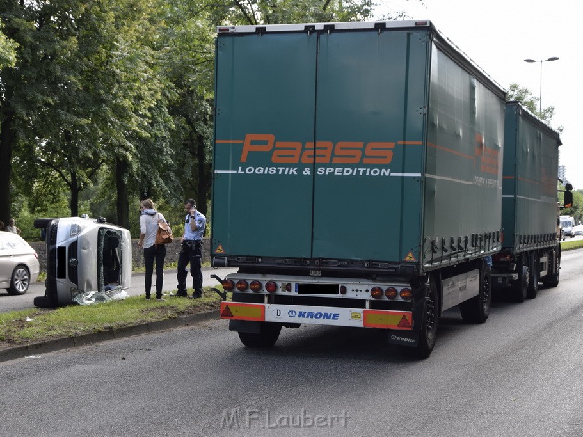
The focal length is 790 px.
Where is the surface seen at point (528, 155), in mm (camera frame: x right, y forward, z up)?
(4694, 15607, 1253)

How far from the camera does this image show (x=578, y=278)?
909 inches

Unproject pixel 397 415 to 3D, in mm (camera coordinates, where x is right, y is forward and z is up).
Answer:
(831, 6164, -1542)

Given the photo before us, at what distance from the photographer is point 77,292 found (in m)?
12.9

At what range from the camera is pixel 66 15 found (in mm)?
24404

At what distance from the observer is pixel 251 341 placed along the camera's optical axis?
368 inches

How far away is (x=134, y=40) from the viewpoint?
26670mm

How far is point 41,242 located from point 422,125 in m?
18.0

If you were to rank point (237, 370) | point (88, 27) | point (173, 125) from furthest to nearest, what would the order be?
point (173, 125) → point (88, 27) → point (237, 370)

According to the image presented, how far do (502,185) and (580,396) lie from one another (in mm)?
6484

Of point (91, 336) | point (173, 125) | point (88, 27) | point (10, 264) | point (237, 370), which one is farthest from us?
point (173, 125)

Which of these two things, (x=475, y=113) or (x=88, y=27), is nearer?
(x=475, y=113)

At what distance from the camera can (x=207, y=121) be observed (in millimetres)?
38307

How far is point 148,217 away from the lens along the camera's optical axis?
43.8 feet

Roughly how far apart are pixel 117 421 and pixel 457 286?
5667 millimetres

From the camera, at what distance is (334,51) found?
826cm

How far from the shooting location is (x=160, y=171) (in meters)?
35.0

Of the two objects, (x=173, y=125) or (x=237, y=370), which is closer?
(x=237, y=370)

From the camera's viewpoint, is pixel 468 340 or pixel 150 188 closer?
pixel 468 340

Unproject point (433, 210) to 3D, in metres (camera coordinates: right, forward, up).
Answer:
(1.52, 8.44, 0.09)

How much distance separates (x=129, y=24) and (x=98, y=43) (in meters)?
1.93

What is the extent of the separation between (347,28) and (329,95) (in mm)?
710

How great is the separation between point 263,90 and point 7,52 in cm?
1289
